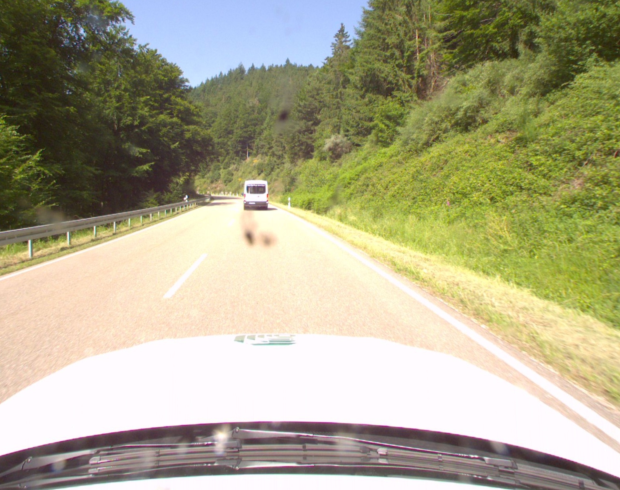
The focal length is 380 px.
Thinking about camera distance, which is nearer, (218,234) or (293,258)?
(293,258)

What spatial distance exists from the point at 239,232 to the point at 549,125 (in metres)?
11.6

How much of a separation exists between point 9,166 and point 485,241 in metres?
18.5

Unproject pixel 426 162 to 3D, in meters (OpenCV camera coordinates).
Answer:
(5.55, -4.02, 19.07)

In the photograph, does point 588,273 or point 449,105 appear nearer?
point 588,273

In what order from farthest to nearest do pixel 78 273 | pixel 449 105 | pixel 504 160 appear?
pixel 449 105 → pixel 504 160 → pixel 78 273

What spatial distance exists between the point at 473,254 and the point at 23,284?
9480 millimetres

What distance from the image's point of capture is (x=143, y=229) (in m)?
15.9

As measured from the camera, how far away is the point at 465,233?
10522 millimetres

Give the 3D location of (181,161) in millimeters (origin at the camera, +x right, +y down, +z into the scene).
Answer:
(-21196, -13285, 58906)

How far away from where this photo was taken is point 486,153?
15.8 metres

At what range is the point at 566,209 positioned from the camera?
8824 mm

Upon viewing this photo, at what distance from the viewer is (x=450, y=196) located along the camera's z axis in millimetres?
13918

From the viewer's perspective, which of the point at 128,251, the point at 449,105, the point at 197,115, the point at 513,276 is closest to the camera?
the point at 513,276

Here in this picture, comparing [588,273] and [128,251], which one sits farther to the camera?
[128,251]

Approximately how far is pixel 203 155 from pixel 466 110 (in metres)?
60.6

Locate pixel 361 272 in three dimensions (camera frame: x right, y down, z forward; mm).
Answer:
(892, 479, 7402)

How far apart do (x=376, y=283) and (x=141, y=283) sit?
3.95m

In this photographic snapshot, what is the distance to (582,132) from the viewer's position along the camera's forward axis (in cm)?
1077

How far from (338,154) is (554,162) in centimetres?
3710

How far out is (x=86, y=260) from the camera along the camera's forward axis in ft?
28.1

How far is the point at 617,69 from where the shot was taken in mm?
11534

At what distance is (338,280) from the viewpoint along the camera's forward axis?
22.2ft
